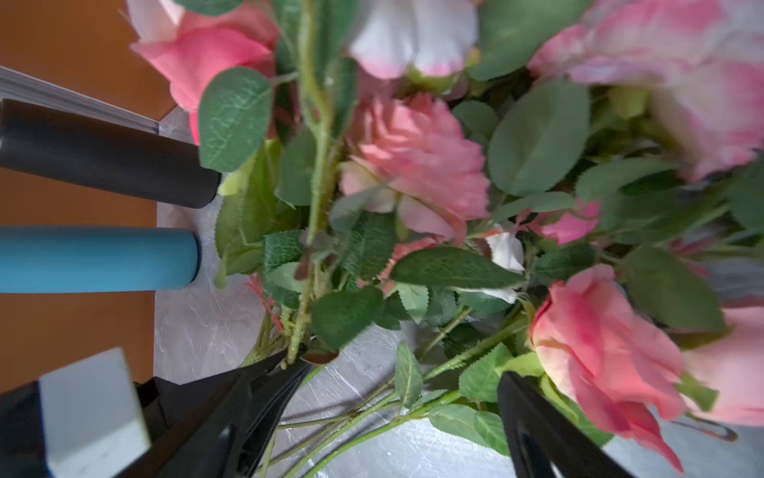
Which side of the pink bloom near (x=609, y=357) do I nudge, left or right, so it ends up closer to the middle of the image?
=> right
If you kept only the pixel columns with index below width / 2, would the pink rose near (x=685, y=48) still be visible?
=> no
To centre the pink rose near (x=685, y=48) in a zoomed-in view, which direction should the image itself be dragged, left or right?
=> left
